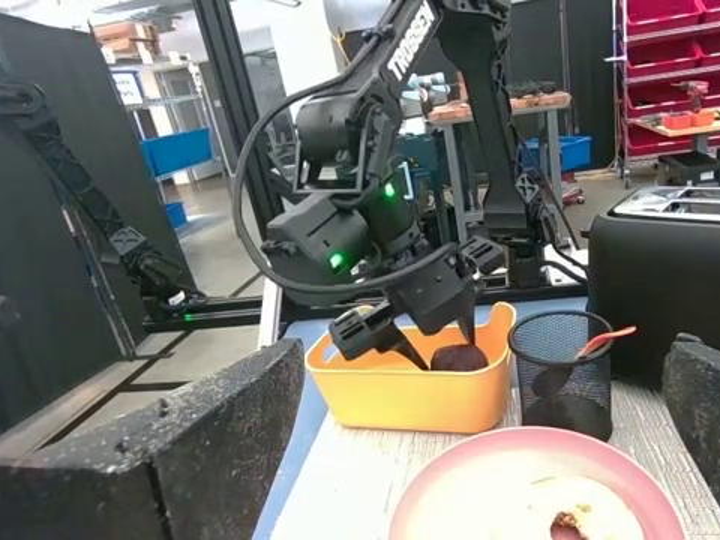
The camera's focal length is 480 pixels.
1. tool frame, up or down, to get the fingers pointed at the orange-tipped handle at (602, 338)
down
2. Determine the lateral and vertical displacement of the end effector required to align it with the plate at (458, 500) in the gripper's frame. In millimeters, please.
8 right / 237 down
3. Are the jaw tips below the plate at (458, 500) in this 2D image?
no
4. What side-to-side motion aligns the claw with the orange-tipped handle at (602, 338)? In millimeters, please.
106 right
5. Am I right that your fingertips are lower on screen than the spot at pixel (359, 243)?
yes
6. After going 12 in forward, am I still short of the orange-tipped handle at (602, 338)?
no
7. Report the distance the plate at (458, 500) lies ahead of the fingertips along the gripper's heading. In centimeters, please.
18.8
